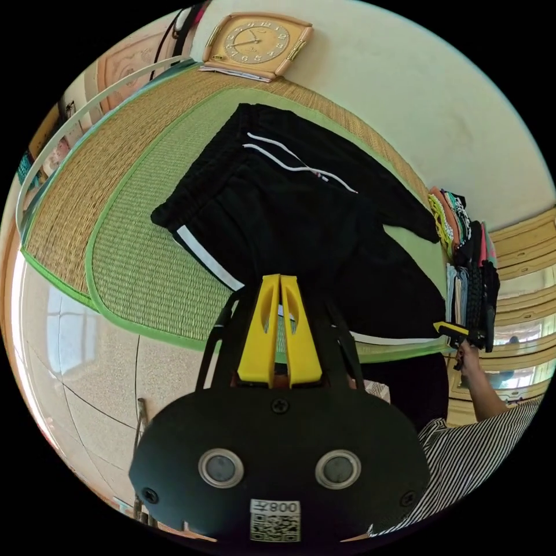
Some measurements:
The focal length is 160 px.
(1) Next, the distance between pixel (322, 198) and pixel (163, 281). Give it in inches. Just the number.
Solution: 12.9
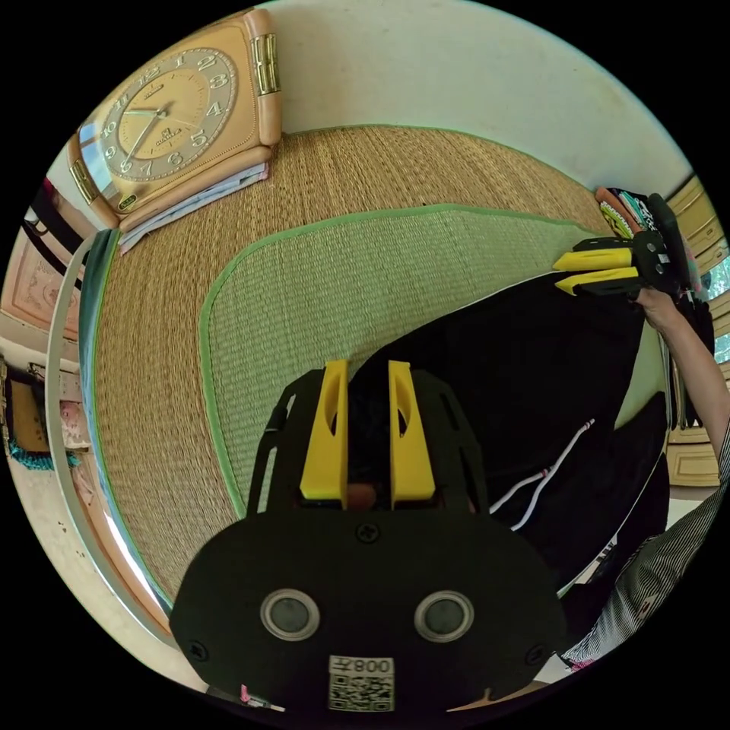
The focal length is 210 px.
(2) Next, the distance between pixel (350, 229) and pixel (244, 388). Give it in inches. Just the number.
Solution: 9.0
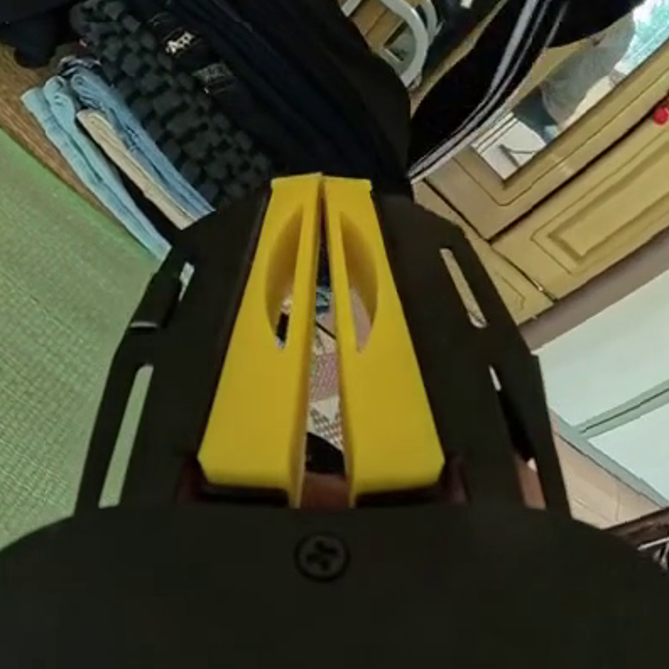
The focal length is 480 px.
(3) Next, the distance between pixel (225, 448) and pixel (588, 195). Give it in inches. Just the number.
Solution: 63.9
